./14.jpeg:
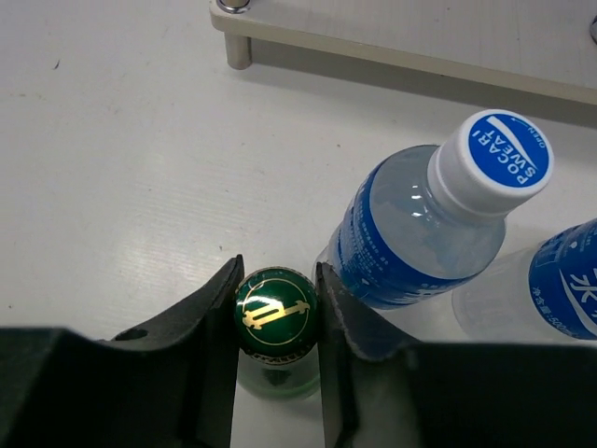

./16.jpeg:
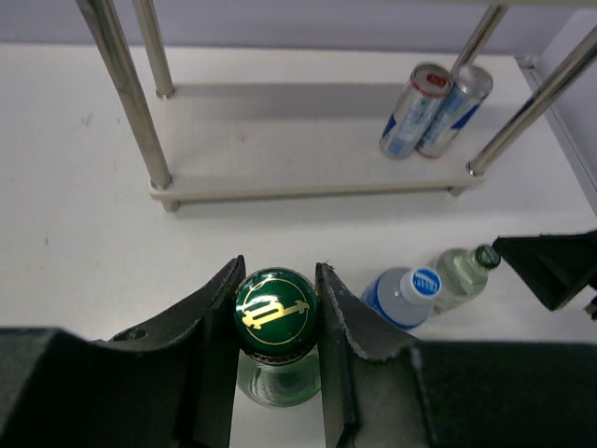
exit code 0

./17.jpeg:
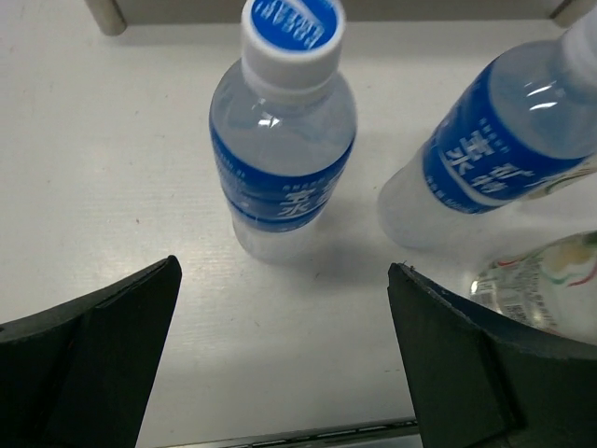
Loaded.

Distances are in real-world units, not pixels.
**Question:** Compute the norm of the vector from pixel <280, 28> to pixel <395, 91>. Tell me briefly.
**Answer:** Straight line: 272 mm.

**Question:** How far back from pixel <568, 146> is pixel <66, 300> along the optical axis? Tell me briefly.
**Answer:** That's about 122 mm.

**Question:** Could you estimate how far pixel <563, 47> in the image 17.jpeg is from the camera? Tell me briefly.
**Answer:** That's 132 mm.

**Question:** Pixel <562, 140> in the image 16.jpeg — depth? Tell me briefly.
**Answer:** 721 mm.

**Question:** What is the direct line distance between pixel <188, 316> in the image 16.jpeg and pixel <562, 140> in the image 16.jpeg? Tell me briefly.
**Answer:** About 865 mm, straight-line.

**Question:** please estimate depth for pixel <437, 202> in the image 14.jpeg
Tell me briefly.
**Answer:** The camera is 121 mm from pixel <437, 202> in the image 14.jpeg.

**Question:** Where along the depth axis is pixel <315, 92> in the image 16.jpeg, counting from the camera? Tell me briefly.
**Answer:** I'd estimate 585 mm.

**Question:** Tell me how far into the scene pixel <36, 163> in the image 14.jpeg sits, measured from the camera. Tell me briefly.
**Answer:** Depth: 308 mm.

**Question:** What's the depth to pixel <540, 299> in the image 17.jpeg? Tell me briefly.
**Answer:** About 213 mm.

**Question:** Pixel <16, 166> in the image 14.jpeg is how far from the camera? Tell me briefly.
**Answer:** Approximately 306 mm.

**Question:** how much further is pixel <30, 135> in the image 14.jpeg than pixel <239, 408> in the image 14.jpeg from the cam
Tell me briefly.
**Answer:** by 55 mm

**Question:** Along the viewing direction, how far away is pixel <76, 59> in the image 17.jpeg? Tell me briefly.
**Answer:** I'd estimate 324 mm.

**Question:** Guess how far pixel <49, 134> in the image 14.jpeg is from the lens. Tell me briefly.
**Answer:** The camera is 318 mm from pixel <49, 134> in the image 14.jpeg.

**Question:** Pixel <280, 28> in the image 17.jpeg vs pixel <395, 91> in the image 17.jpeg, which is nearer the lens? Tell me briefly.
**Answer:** I'd say pixel <280, 28> in the image 17.jpeg.

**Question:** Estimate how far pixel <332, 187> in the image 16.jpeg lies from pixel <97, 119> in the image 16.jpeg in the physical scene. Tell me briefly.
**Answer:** It's about 401 mm.

